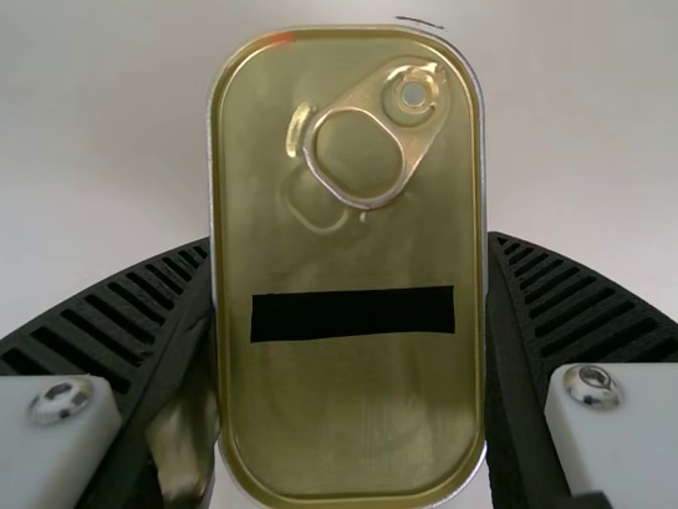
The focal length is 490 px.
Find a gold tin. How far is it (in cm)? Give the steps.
Pixel: (346, 130)
Opposite edges: (215, 271), (484, 265)
Span in pixels = sqrt((484 - 215)**2 + (271 - 265)**2) = 269 px
True span ~ 5.5 cm
Depth = focal length * true span / span in pixels = 490 * 5.5 / 269 = 10.0 cm
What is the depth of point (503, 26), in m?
0.230
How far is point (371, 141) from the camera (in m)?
0.101
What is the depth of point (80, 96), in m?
0.199
